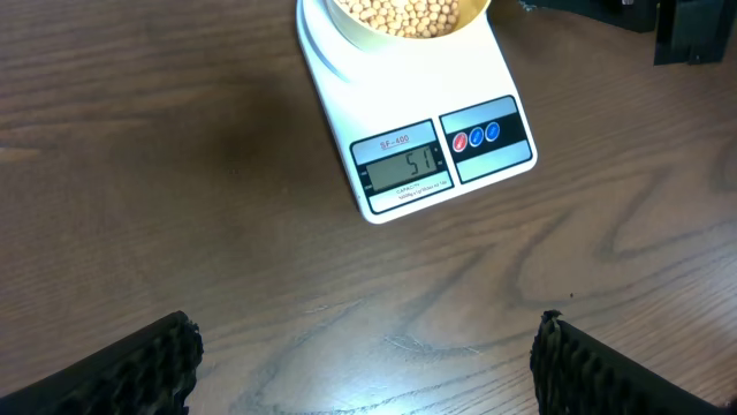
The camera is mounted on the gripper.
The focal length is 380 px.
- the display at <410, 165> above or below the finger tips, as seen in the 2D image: above
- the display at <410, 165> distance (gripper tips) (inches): 8
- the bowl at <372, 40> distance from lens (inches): 9
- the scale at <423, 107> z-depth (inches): 11
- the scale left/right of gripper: right
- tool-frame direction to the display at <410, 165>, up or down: down
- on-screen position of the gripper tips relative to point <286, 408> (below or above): above
